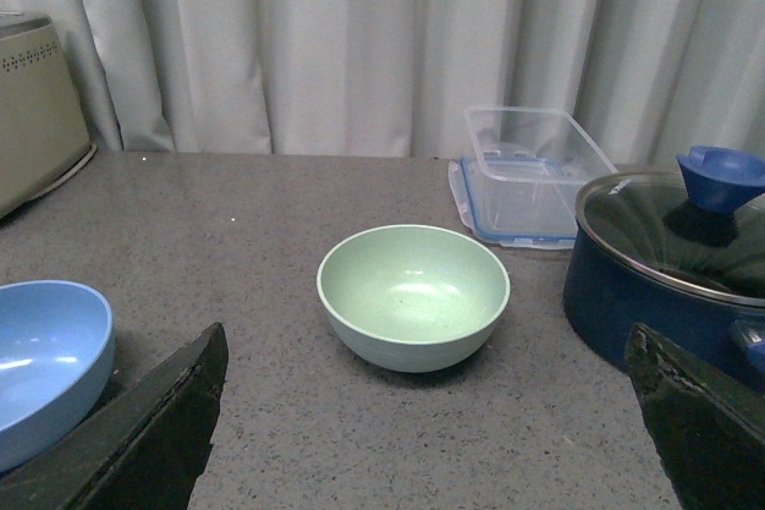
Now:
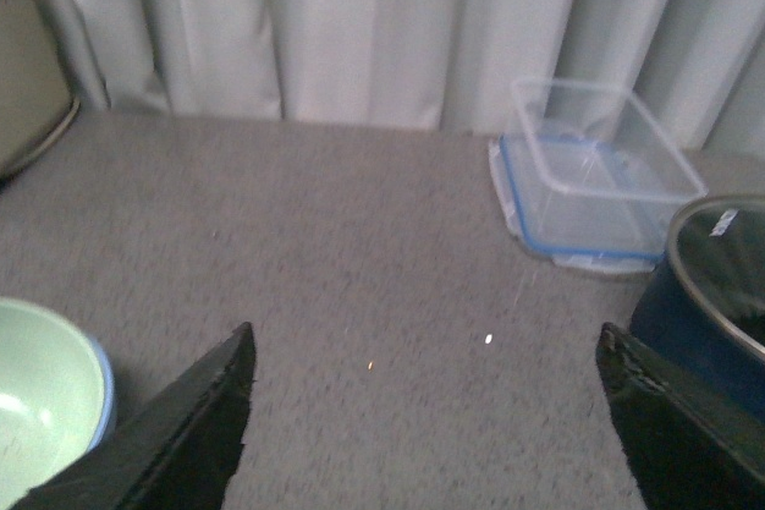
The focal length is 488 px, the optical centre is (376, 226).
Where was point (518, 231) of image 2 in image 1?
[471, 224]
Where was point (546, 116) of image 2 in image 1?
[502, 141]
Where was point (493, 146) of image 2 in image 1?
[452, 164]
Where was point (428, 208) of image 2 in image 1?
[395, 213]
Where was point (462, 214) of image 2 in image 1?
[424, 216]
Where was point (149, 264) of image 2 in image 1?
[152, 259]
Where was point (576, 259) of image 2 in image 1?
[518, 242]
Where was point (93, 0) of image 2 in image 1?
[114, 55]
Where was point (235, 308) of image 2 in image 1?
[224, 287]
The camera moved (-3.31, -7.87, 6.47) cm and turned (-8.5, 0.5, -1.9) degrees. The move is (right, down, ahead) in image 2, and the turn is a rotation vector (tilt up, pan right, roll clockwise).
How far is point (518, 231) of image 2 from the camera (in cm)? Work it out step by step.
Same point in image 1: (471, 224)
Lens distortion: small
With the camera's turn undone = (471, 224) rotated by (8.5, -0.5, 1.9) degrees = (469, 154)
Shift in y = 154 - 231 = -77 px
Pixels from centre = 154 - 226 = -72 px
Depth = (focal length * move down - pixels from centre * move ahead) / shift = (488 * (-7.87) - (-72) * 6.47) / (-77) = (-3840.56 - (-465.84)) / (-77) = -3374.72 / (-77) = 43.8 cm
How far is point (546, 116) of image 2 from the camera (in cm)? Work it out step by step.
Same point in image 1: (502, 141)
Lens distortion: small
With the camera's turn undone = (502, 141) rotated by (8.5, -0.5, 1.9) degrees = (506, 69)
Shift in y = 69 - 116 = -47 px
Pixels from centre = 69 - 226 = -157 px
Depth = (focal length * move down - pixels from centre * move ahead) / shift = (488 * (-7.87) - (-157) * 6.47) / (-47) = (-3840.56 - (-1015.79)) / (-47) = -2824.77 / (-47) = 60.1 cm
